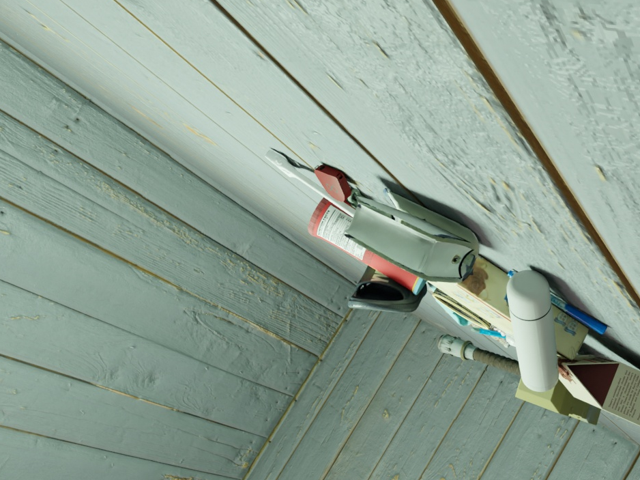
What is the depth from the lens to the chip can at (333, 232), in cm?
105.6
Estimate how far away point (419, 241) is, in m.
0.78
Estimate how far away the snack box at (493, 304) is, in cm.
94.3
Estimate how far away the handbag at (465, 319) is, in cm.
134.0
